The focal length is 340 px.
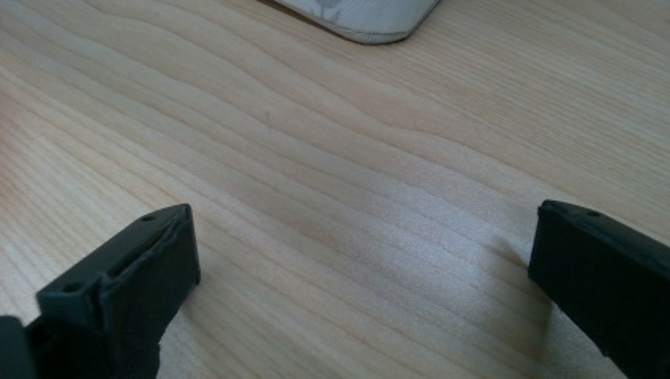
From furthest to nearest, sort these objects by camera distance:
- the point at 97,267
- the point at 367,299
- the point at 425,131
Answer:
the point at 425,131, the point at 367,299, the point at 97,267

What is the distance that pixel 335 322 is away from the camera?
91 mm

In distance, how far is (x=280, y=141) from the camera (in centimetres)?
11.7

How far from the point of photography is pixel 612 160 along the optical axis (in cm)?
11.4

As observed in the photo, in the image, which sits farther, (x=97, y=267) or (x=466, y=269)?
(x=466, y=269)

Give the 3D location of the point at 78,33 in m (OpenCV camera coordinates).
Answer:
(-0.106, -0.064, 0.141)

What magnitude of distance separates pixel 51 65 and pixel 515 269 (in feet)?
0.59

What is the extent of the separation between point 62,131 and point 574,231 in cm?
15.5

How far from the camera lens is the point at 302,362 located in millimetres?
87

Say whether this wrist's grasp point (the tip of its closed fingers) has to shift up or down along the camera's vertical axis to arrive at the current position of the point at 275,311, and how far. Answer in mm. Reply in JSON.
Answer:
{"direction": "down", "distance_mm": 27}

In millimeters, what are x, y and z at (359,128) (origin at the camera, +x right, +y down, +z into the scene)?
(9, -21, 119)

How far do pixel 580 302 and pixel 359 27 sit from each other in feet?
0.36

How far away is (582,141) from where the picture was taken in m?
0.12

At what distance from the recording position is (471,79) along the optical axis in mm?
129

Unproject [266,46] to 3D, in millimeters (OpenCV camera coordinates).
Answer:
(-27, -57, 137)

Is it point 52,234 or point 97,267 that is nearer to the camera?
point 97,267

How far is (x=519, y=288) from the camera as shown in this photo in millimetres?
95

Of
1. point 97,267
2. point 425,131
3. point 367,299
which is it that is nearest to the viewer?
point 97,267

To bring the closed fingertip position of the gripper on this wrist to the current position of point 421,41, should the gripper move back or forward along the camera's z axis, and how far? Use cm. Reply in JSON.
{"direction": "forward", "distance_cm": 2.6}

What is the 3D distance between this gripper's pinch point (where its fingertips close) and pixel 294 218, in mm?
22

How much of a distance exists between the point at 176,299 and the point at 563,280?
8.4 centimetres

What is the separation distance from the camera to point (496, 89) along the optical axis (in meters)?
0.13

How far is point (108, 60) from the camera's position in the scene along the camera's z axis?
134 mm

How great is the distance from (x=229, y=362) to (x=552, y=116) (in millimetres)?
130

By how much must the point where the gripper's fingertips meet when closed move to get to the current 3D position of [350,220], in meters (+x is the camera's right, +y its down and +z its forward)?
(-0.004, 0.003, -0.008)

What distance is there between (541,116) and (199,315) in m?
0.13
